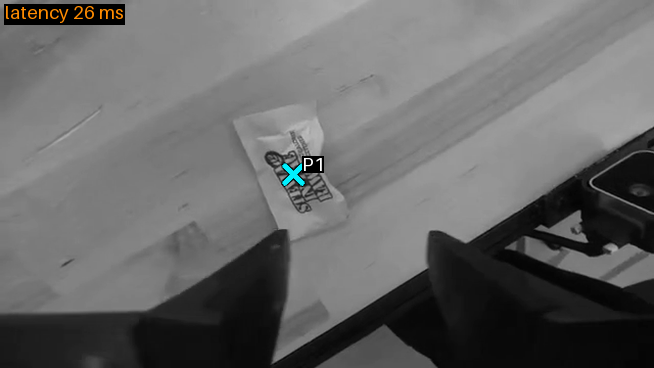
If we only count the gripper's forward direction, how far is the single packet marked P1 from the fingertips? Roughly 0.04 m.
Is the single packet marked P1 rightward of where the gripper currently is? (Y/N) N.
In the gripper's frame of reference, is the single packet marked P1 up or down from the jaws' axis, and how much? Up by 0.01 m.
